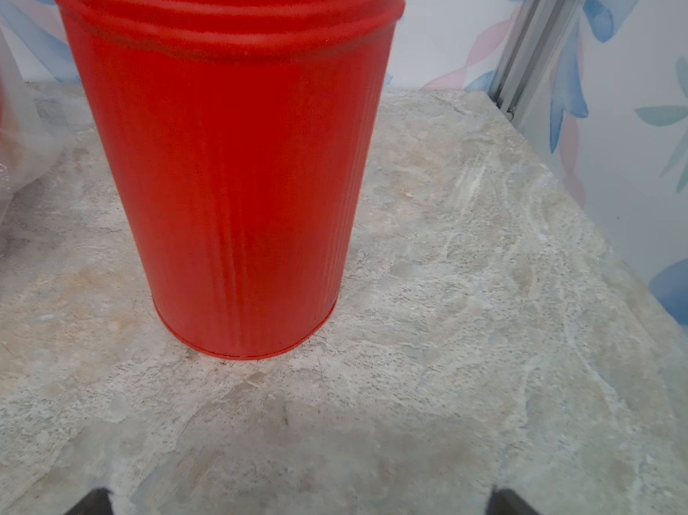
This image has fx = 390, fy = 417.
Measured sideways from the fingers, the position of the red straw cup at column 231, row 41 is 1.9 centimeters to the left.
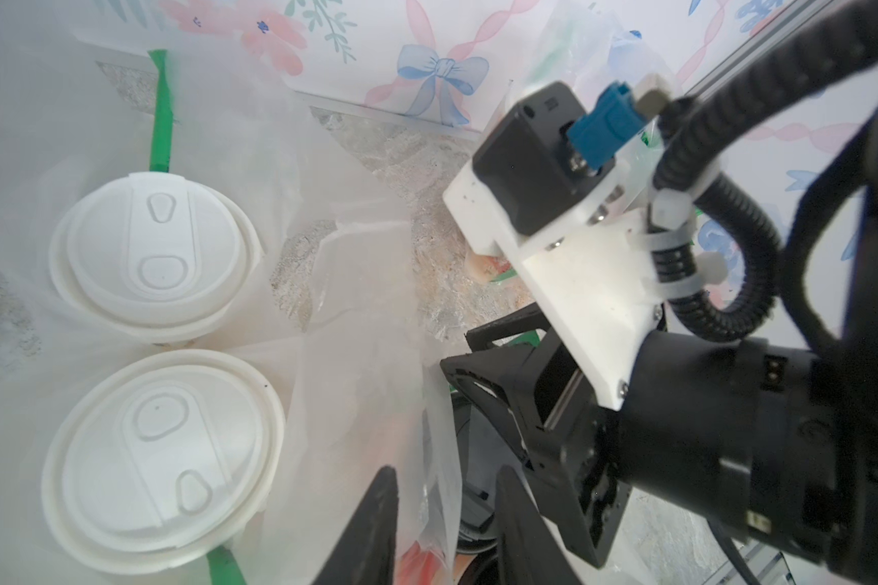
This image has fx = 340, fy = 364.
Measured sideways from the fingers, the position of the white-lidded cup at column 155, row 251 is 15.0 centimeters to the left.
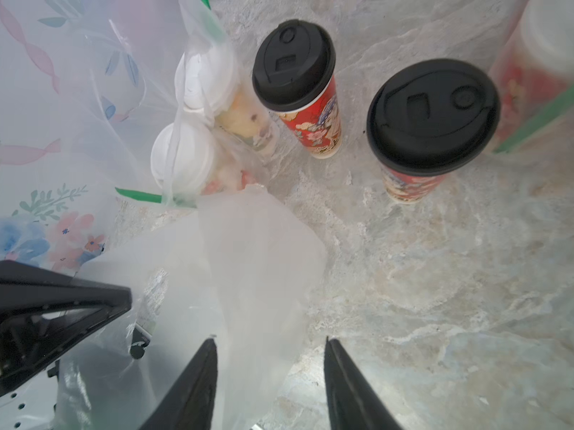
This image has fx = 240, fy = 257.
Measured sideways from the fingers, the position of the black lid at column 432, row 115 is 11.5 centimeters to the right.
